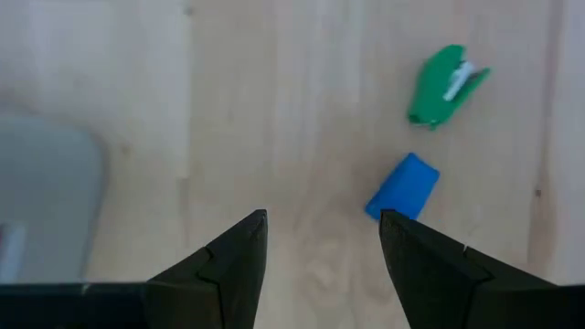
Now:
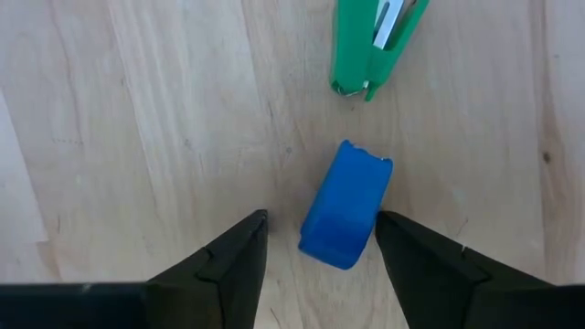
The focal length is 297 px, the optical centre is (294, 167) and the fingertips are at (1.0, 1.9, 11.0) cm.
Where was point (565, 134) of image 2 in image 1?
[553, 181]
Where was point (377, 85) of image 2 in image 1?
[440, 122]
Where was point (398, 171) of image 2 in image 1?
[439, 183]
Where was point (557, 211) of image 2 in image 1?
[539, 231]
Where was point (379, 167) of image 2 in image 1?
[430, 175]
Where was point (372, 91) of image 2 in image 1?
[435, 126]
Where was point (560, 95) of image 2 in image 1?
[554, 154]
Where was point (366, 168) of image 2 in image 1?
[421, 174]
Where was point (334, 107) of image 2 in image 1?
[406, 131]
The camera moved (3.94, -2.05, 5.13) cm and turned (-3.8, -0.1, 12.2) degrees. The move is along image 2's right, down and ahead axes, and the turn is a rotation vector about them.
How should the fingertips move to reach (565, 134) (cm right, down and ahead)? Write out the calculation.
Same point in image 1: (553, 181)
Lens distortion: small
Without the rotation = (553, 181) rotated by (3.8, 0.1, -12.2) degrees = (550, 106)
Shift in y = 106 - 134 = -28 px
Pixels from centre = 106 - 167 = -61 px
Depth = (focal length · move down - pixels from centre · move ahead) / shift = (297 · (-2.05) - (-61) · 5.13) / (-28) = (-608.85 - (-312.93)) / (-28) = -295.92 / (-28) = 10.6 cm
Right of the camera = (x - centre x) · depth / focal length = (565 - 294) · 10.6 / 297 = 9.7 cm
Down from the camera = (y - centre y) · depth / focal length = (134 - 167) · 10.6 / 297 = -1.2 cm
Offset = (right, down, depth) - fingertips = (9.7, -1.2, 10.6) - (1.0, 1.9, 11.0) = (8.7, -3.1, -0.4) cm
Between the fingers? no
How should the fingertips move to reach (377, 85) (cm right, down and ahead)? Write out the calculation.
Same point in image 1: (440, 122)
Lens distortion: small
Without the rotation = (440, 122) rotated by (3.8, 0.1, -12.2) degrees = (428, 71)
Shift in x = 428 - 377 = 51 px
Pixels from centre = 428 - 294 = 134 px
Depth = (focal length · move right - pixels from centre · move ahead) / shift = (297 · 3.94 - 134 · 5.13) / 51 = (1170.18 - 687.42) / 51 = 482.76 / 51 = 9.5 cm
Right of the camera = (x - centre x) · depth / focal length = (377 - 294) · 9.5 / 297 = 2.7 cm
Down from the camera = (y - centre y) · depth / focal length = (85 - 167) · 9.5 / 297 = -2.6 cm
Offset = (right, down, depth) - fingertips = (2.7, -2.6, 9.5) - (1.0, 1.9, 11.0) = (1.7, -4.5, -1.5) cm
Between the fingers? no
